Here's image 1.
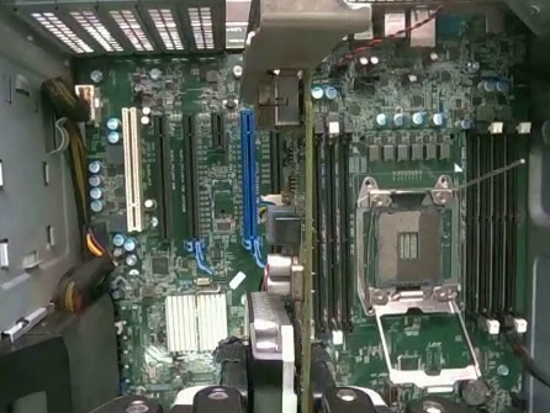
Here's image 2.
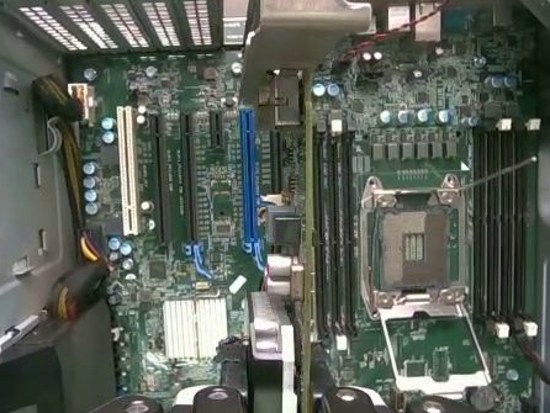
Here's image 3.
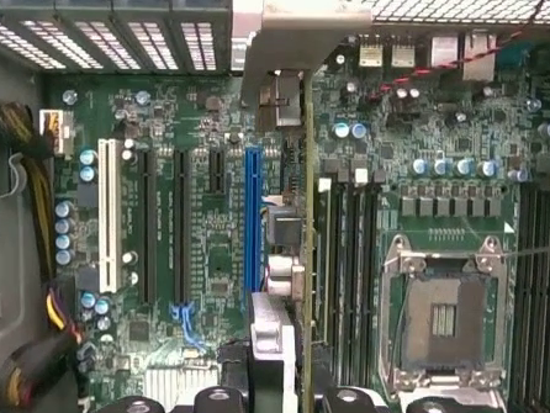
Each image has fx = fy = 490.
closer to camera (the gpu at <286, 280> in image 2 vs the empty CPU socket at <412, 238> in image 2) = the gpu
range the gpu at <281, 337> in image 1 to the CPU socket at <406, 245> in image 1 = 25.0 centimeters
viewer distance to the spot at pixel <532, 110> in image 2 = 35.5 centimeters
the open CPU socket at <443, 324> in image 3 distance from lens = 29.7 centimeters
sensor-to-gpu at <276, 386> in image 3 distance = 12.7 centimeters
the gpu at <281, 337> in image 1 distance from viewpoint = 13.2 centimeters
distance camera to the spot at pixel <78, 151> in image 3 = 27.2 centimeters
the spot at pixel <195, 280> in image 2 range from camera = 33.9 centimeters
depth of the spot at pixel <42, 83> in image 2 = 25.7 centimeters
